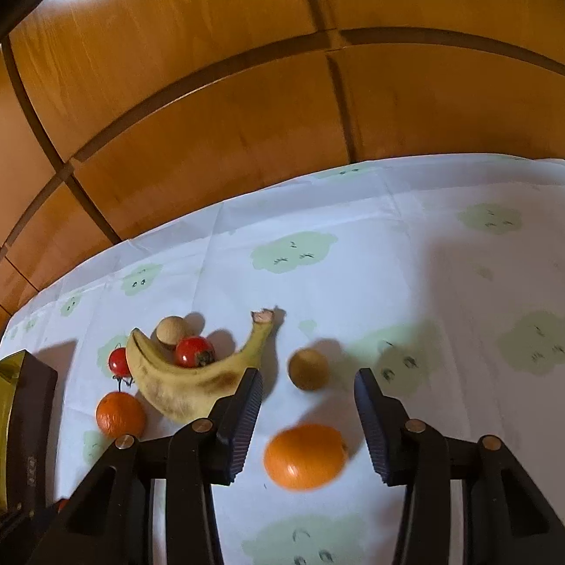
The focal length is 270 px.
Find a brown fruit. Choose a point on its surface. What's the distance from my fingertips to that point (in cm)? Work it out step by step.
Where the fingertips would meet: at (309, 377), depth ≈ 12.9 cm
Brown fruit: at (308, 368), depth ≈ 13.8 cm
Ahead = object depth - fingertip depth = 13.8 - 12.9 = 0.9 cm
Right of the fingertips ≈ -0.1 cm
Down from the fingertips ≈ -0.2 cm
Total distance = √(ahead² + right² + down²) = √(0.9² + (-0.1)² + (-0.2)²) = 0.9 cm
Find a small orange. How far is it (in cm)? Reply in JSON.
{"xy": [304, 456], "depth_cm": 10.3}
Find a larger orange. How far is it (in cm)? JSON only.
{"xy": [120, 413], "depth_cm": 13.5}
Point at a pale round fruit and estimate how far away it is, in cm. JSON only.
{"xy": [170, 331], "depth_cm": 17.7}
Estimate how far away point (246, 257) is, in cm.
22.8
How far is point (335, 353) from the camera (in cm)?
16.0
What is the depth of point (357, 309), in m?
0.173
